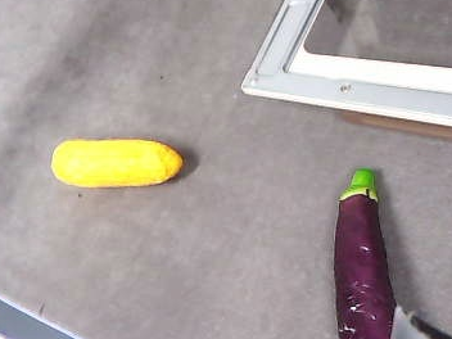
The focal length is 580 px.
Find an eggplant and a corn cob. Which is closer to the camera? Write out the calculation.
Eggplant: at (367, 295), depth ≈ 35.2 cm
Corn cob: at (117, 161), depth ≈ 49.0 cm
Depths: 35.2 < 49.0
Closer: eggplant
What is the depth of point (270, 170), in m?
0.465
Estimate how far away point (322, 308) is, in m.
0.404
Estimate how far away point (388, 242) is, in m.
0.400
